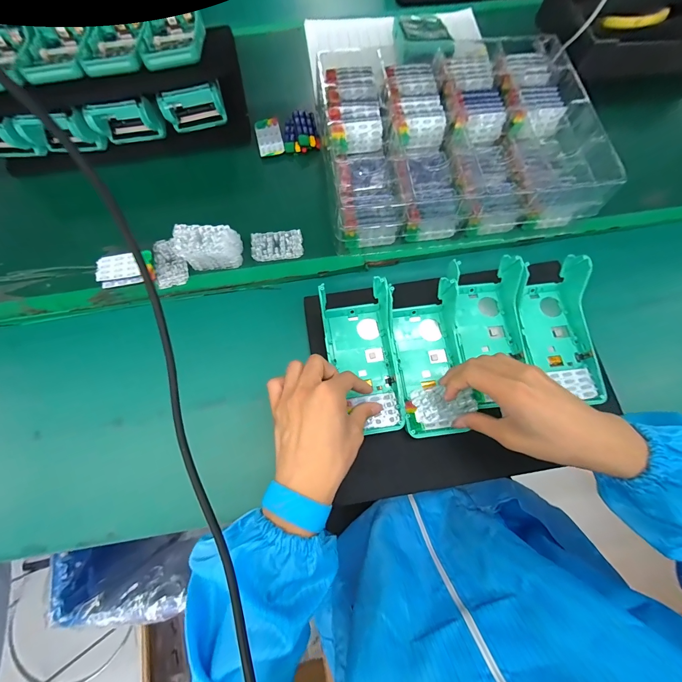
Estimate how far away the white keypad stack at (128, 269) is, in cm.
40.9
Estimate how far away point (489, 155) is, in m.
0.401
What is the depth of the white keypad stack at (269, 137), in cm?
48.5
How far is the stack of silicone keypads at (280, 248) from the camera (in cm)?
42.6
